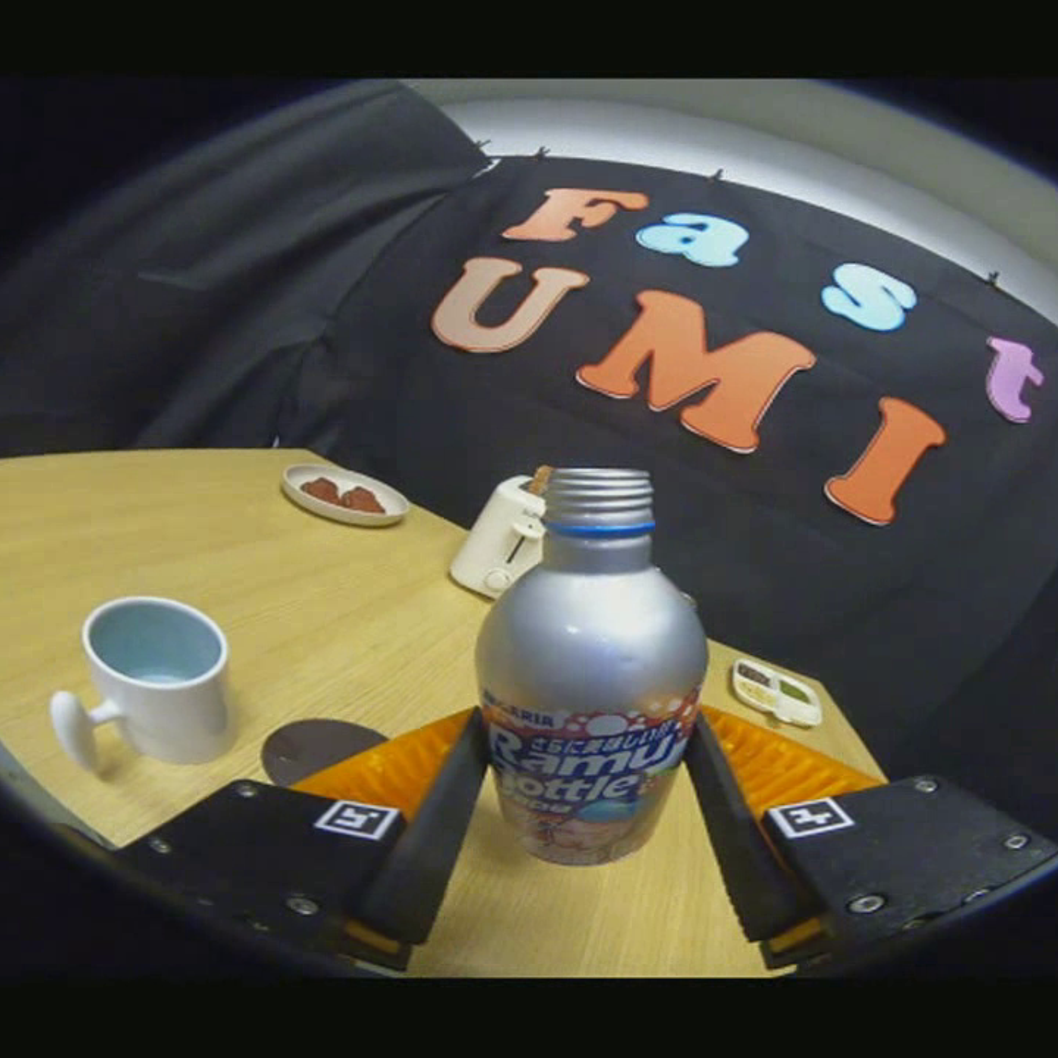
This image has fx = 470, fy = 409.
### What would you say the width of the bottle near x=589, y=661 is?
6.0 centimeters.

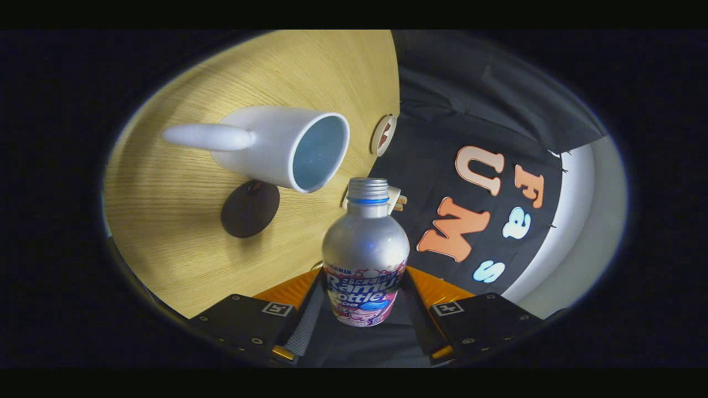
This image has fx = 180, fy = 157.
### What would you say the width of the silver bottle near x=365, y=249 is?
6.0 centimeters.

